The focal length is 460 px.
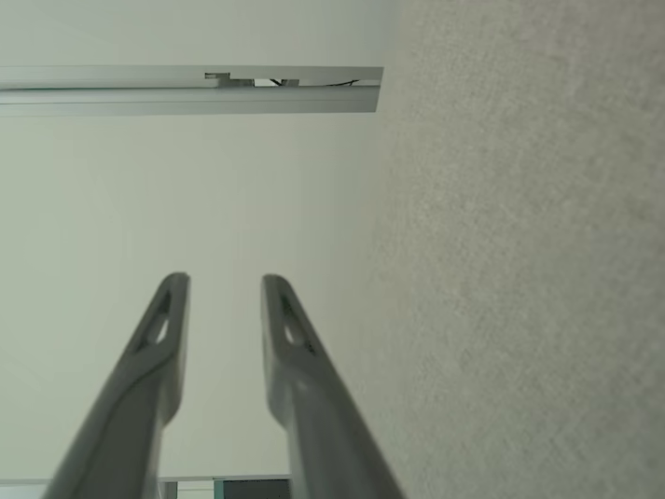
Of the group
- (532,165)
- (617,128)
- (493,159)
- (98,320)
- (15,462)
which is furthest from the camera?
(15,462)

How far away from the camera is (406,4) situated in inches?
12.48

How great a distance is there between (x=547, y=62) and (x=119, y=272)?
720 mm

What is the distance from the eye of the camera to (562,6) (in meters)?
0.18

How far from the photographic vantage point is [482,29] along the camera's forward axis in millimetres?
224

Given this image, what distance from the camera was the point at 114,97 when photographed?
58.7cm

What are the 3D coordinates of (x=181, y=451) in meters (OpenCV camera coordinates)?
(-0.372, 0.508, 1.072)

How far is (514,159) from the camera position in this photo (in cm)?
20.3

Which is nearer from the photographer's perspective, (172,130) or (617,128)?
(617,128)

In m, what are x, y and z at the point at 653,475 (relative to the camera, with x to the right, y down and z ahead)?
(0.092, 0.065, 0.147)

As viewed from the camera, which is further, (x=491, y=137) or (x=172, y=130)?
(x=172, y=130)

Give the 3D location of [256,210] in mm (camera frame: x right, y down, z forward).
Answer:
(-124, -65, 735)

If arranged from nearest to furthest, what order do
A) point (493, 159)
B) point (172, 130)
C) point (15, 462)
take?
1. point (493, 159)
2. point (172, 130)
3. point (15, 462)

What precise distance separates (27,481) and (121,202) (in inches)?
34.08

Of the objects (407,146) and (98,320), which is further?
(98,320)

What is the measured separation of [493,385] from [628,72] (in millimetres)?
129

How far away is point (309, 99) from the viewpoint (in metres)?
0.66

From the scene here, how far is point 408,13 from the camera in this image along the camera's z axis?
31.3cm

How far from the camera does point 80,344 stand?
0.81 m

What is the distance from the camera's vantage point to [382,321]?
34.0cm

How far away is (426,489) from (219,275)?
584mm

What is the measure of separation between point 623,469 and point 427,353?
0.12 m

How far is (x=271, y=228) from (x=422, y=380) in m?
0.52
